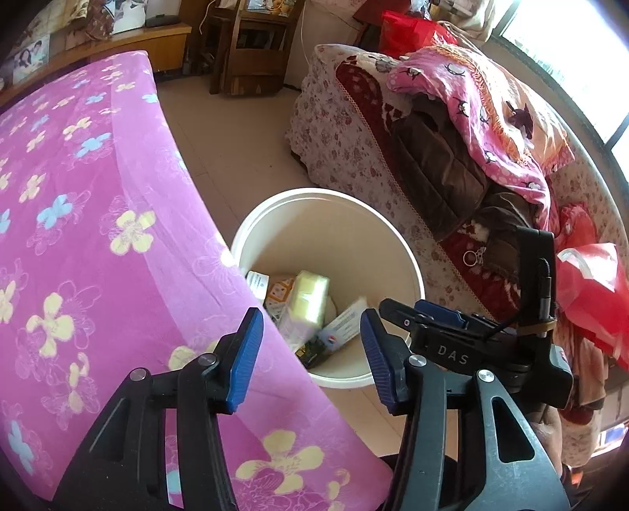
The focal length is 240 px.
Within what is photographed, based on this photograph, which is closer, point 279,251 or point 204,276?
point 204,276

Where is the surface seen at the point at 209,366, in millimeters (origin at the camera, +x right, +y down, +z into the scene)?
(-36, 38, 73)

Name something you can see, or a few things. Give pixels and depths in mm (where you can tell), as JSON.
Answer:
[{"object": "tiled floor", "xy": [236, 149], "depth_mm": 863}, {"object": "white round bin", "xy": [406, 253], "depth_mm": 347}, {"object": "wooden chair", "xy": [252, 47]}, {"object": "pink flowered table", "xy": [98, 236]}]

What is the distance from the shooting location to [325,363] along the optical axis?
40.2 cm

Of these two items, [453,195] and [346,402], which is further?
[346,402]

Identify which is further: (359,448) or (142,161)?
(142,161)

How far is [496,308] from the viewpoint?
426 millimetres

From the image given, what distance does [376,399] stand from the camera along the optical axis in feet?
1.933

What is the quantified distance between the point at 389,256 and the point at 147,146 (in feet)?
1.182

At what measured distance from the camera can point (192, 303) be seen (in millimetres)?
133

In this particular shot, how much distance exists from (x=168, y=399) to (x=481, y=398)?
103mm

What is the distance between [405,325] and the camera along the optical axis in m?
0.179

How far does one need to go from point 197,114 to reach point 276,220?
0.974 metres

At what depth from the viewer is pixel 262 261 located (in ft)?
1.385

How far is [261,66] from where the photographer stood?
967mm

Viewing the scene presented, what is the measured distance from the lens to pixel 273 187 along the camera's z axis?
0.823 m

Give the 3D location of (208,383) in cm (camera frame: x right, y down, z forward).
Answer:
(-3.5, 4.3, 6.9)

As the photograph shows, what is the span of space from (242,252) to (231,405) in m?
0.217
